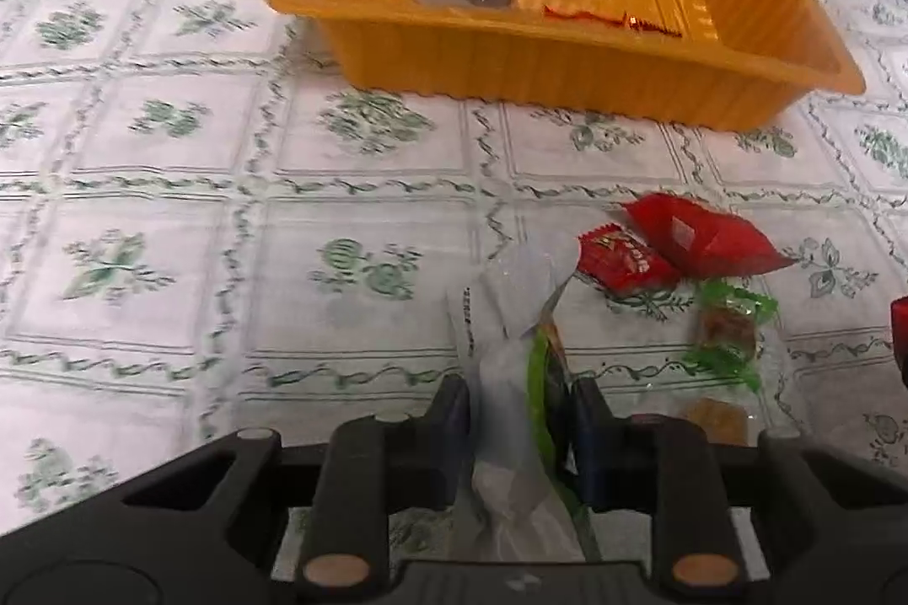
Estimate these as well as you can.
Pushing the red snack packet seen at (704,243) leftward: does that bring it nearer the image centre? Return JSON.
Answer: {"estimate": "yes"}
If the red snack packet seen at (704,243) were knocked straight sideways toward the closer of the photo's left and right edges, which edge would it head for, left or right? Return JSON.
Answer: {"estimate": "right"}
